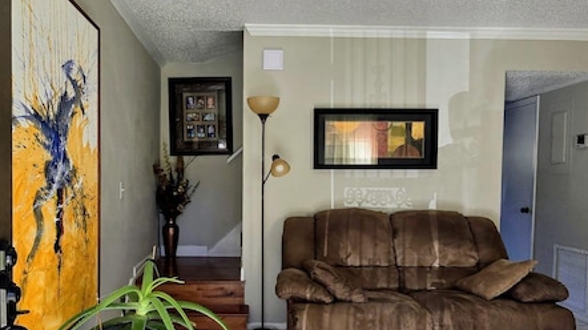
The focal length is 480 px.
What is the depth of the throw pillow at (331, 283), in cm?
313.8
